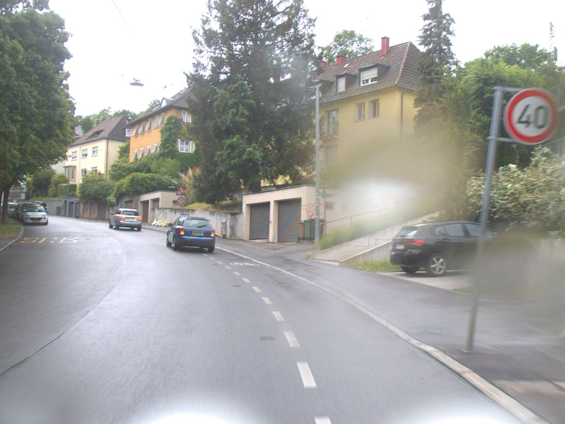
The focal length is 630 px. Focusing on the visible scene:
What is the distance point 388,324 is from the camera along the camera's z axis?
373 inches

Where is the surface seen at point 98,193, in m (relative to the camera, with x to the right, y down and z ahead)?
(-21.77, -2.10, 76.47)

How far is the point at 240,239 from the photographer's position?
128ft

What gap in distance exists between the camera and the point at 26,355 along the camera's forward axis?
23.8 ft

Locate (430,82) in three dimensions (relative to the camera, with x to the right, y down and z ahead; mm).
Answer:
(9611, -7996, 40552)

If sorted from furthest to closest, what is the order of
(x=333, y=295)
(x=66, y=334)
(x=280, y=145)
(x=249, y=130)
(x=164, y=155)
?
(x=164, y=155) > (x=280, y=145) > (x=249, y=130) > (x=333, y=295) > (x=66, y=334)

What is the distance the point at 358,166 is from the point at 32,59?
3211 centimetres

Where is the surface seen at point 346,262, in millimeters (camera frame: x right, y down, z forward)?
(2237, 1705, 22041)

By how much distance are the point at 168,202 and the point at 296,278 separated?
4616cm

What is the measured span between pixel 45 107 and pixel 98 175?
6107 centimetres

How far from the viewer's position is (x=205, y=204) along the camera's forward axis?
179 feet

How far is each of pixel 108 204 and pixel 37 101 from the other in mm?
55107

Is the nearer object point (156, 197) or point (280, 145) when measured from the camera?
point (280, 145)

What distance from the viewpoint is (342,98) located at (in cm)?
4991

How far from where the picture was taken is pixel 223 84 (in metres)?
46.2

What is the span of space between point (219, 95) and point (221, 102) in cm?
51

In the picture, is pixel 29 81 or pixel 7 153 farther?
pixel 7 153

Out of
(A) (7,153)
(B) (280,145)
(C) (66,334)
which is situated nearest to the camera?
(C) (66,334)

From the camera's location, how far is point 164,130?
74727mm

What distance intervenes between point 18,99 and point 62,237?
14863mm

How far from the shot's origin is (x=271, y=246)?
31362mm

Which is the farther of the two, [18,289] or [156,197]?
[156,197]

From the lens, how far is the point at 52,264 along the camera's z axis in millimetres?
19683
